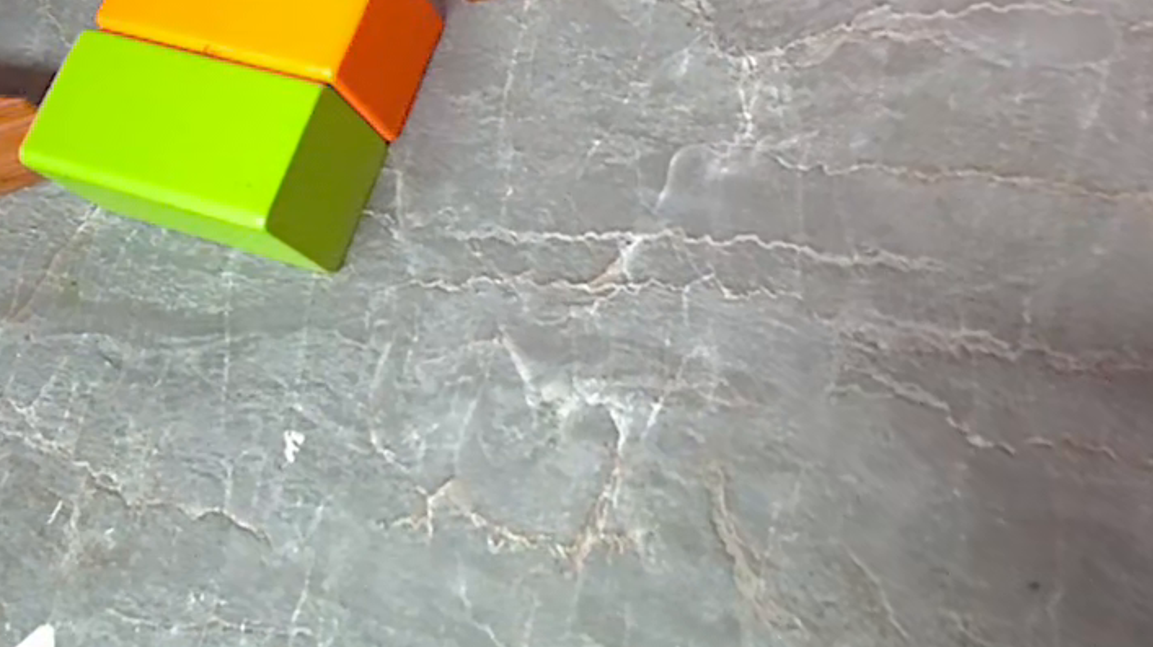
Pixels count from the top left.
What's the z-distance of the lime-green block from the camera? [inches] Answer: 8.5 inches
